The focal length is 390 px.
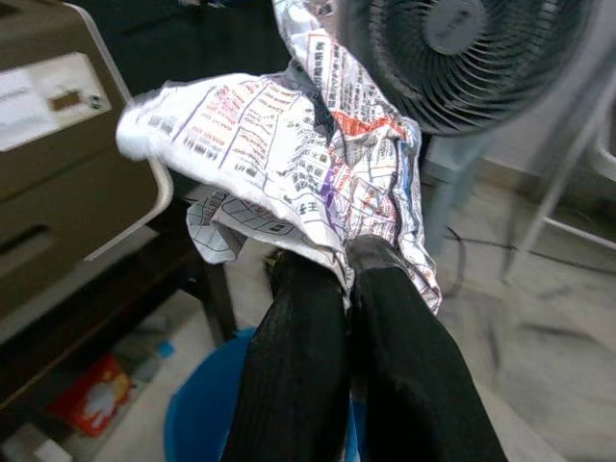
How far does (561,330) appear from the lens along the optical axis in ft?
2.963

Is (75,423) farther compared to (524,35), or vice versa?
(75,423)

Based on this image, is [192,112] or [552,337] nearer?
[192,112]

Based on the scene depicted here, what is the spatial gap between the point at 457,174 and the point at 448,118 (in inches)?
17.96

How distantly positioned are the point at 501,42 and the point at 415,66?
0.322 ft

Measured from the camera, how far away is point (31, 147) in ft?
1.002

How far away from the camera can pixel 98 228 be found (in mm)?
365

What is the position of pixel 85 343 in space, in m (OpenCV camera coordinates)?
(-0.243, 0.125, 0.417)

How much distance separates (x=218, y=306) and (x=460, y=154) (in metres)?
0.669

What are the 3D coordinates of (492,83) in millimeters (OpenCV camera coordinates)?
(212, -167, 447)

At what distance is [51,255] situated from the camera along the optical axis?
0.335 meters

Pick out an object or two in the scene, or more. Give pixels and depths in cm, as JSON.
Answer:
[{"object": "crumpled paper", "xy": [288, 182], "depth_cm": 8.4}]

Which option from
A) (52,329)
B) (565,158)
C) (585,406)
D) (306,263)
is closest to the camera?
(306,263)

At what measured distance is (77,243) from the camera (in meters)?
0.352

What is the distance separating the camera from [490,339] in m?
0.887

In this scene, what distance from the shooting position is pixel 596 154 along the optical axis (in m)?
0.791

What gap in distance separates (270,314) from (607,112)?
1052 millimetres

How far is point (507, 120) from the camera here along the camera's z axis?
0.450 m
